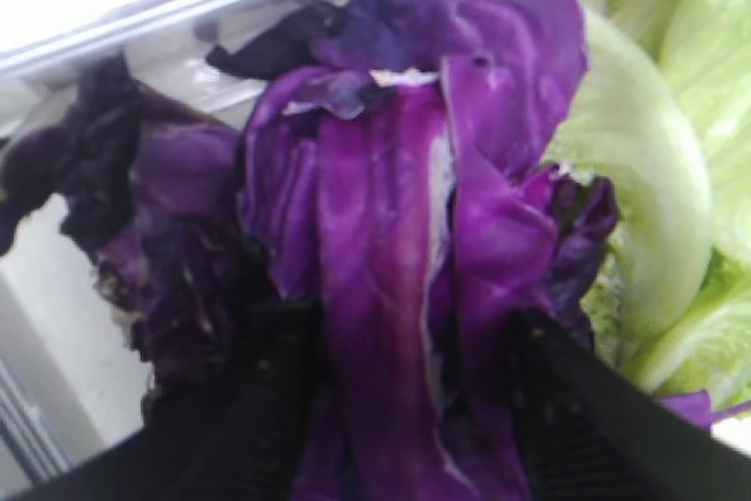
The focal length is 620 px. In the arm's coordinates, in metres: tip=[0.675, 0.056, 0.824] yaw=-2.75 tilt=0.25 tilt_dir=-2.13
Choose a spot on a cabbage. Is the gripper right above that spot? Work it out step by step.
Cabbage: pixel (626, 132)
Going straight down, the gripper lands at: (411, 358)
Offset right in the image ≈ 0.039 m
Offset up in the image ≈ 0.043 m
Image right, in the arm's axes = (cos(yaw), sin(yaw)) = (cos(-2.75), sin(-2.75)) = (-0.924, -0.382)
Image up, in the arm's axes = (-sin(yaw), cos(yaw)) = (0.382, -0.924)
Move = offset right × image right + offset up × image up = 0.039 × (-0.924, -0.382) + 0.043 × (0.382, -0.924) = (-0.020, -0.055) m
Target = tip + move = (0.675, 0.056) + (-0.020, -0.055) = (0.655, 0.001) m
Length of the move = √((-0.020)² + (-0.055)²) = 0.059 m
Lined up (within 0.02 m)? 0.059 ≥ 0.02, so no
